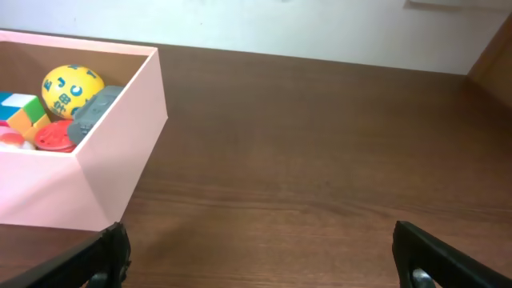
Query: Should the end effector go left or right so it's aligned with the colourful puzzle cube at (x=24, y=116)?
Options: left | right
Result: left
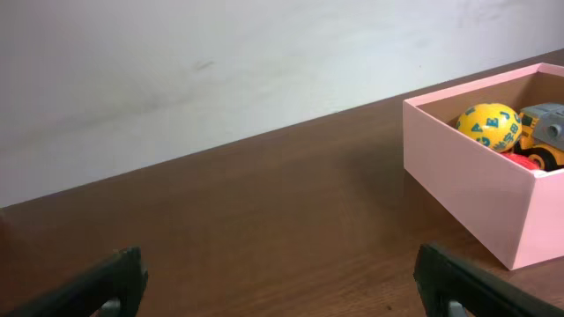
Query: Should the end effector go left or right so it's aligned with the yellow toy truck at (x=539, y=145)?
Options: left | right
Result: right
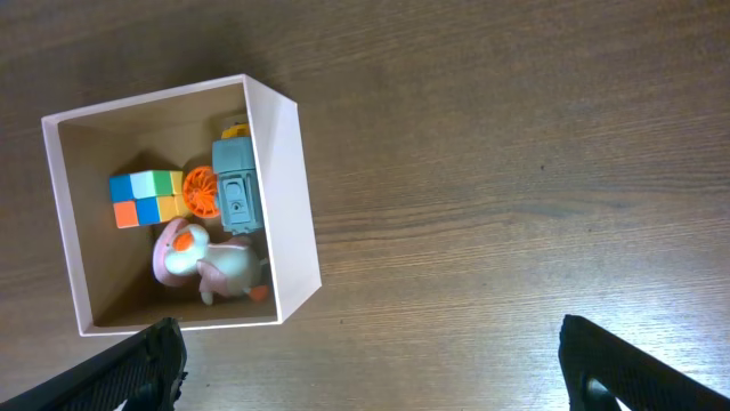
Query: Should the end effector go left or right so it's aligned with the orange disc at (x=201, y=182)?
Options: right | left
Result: left
